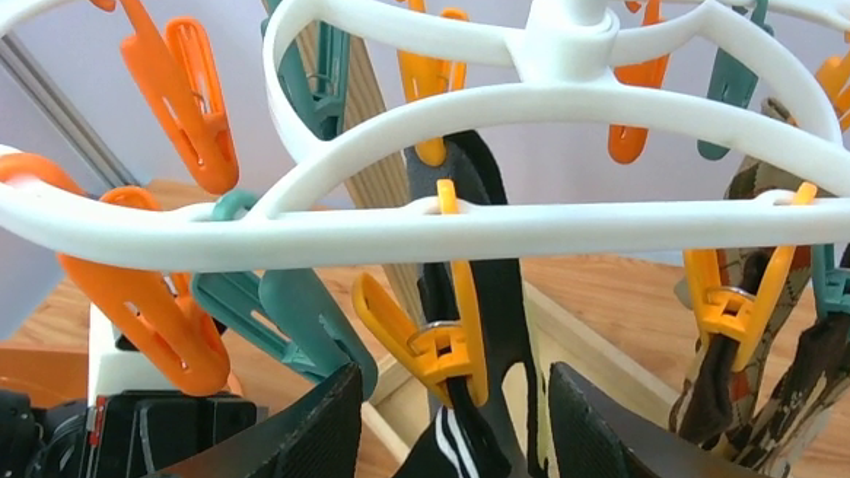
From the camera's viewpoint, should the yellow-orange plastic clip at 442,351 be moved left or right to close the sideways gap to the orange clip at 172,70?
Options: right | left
left
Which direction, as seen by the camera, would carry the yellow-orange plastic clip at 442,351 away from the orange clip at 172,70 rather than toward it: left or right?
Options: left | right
right
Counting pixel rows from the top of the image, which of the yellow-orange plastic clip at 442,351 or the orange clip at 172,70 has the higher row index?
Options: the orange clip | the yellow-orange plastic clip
the yellow-orange plastic clip
